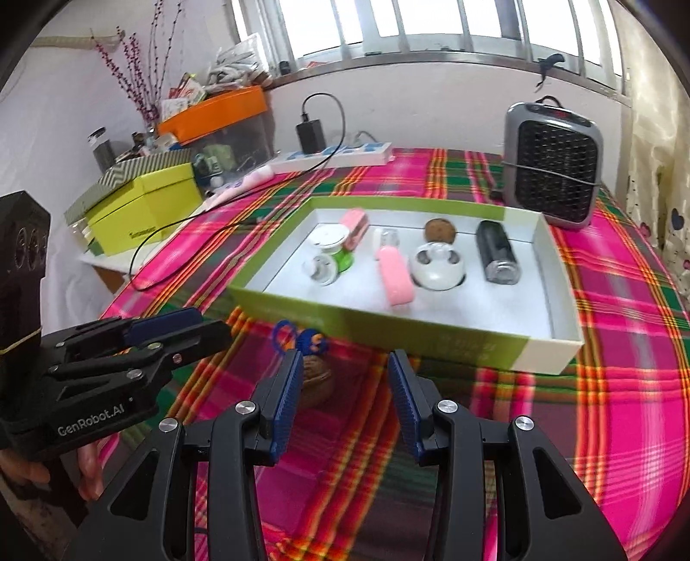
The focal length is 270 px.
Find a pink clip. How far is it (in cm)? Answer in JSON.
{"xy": [394, 276], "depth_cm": 18.1}
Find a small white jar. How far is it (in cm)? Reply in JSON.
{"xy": [321, 269], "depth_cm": 21.3}
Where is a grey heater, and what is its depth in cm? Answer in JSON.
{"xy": [552, 164], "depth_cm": 18.0}
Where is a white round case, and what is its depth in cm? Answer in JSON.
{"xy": [437, 267], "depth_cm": 18.8}
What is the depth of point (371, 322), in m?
0.149
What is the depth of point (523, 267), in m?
0.190
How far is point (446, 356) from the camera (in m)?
0.146
